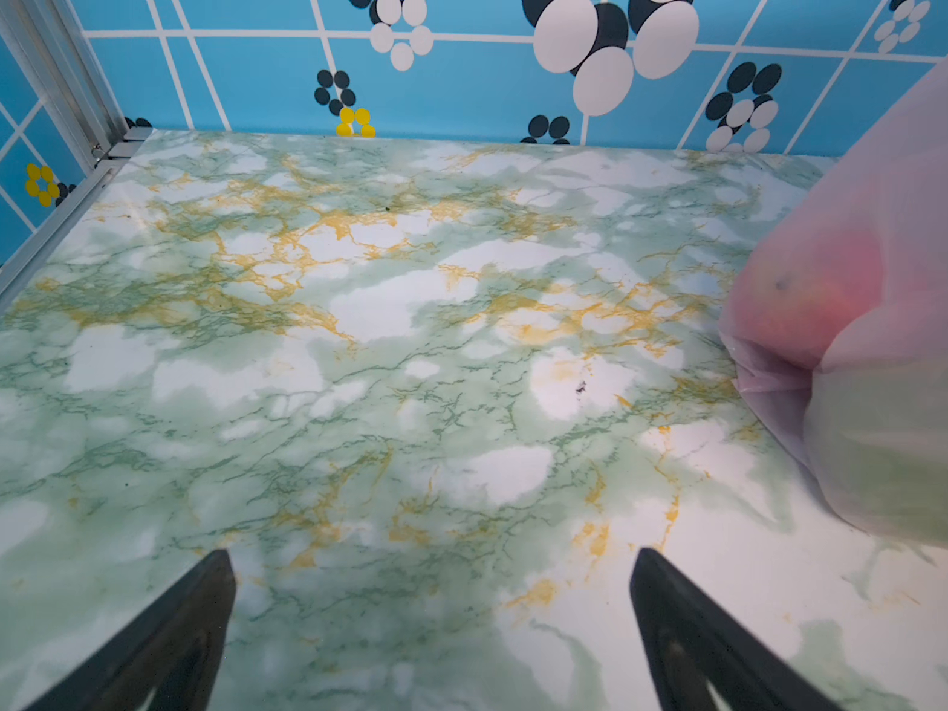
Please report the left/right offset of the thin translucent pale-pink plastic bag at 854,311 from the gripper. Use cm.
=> Around 18.1 centimetres to the right.
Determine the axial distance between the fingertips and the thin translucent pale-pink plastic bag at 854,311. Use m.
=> It's 0.094 metres.
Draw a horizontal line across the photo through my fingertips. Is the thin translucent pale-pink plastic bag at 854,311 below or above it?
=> In the photo, the thin translucent pale-pink plastic bag at 854,311 is above the fingertips.
